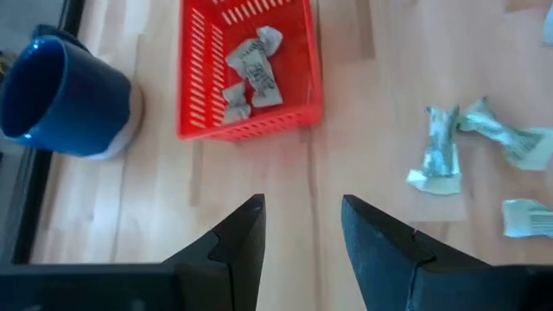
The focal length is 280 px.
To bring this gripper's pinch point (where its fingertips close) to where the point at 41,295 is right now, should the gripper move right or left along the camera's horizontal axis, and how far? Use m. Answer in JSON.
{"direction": "left", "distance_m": 0.040}

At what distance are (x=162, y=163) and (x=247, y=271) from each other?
24.0 cm

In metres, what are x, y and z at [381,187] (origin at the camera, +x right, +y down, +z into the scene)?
(0.073, 0.021, 0.199)

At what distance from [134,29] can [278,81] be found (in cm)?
23.4

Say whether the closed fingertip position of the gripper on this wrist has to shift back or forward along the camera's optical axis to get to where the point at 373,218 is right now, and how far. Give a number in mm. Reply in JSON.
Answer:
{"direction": "back", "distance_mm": 26}

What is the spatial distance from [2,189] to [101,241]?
201mm

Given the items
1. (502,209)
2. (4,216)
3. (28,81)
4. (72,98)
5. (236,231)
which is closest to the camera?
(236,231)

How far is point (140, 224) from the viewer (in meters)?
0.276

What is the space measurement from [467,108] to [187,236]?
0.244 metres

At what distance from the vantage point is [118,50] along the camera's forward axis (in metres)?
0.357

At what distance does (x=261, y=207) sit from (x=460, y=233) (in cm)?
14.8

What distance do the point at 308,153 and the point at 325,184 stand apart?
0.029 m

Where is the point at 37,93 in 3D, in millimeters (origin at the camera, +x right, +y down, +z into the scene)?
(-253, -67, 290)

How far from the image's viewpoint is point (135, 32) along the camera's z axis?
0.354 m

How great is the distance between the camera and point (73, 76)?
0.786ft

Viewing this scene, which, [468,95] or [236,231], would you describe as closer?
[236,231]

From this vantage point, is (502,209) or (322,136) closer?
(502,209)

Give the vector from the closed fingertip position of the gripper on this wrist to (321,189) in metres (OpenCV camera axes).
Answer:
(0.023, 0.005, 0.105)

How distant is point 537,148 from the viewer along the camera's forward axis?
0.156 metres

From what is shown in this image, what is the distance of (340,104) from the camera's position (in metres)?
0.225

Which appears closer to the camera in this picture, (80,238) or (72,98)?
(72,98)

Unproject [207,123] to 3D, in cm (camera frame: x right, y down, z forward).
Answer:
(-6.0, -2.9, 23.5)

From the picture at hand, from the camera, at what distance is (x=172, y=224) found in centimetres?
26.1

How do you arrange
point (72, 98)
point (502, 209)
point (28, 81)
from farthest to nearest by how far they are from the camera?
point (28, 81) → point (72, 98) → point (502, 209)

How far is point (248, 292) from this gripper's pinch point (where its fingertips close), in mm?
43

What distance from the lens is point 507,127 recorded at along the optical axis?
0.163 meters

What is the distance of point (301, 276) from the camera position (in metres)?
0.205
